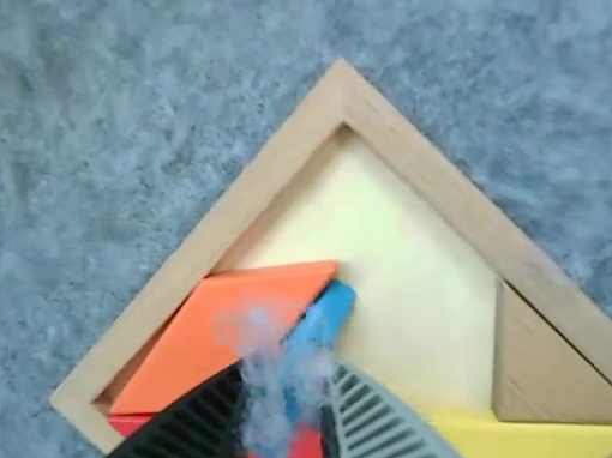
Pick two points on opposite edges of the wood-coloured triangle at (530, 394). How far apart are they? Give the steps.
True size ~ 2.3 cm
Opposite edges: (506, 420), (574, 350)
Apparent size = sqrt((574 - 506)**2 + (420 - 350)**2) = 98 px
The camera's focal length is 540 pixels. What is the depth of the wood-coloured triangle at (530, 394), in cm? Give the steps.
Distance = focal length * true size / apparent size = 540 * 2.3 / 98 = 12.7 cm
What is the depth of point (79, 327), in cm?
15.3
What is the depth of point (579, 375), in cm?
12.7
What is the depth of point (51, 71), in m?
0.137
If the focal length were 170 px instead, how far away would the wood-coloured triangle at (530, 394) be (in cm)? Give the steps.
Distance = focal length * true size / apparent size = 170 * 2.3 / 98 = 4.0 cm
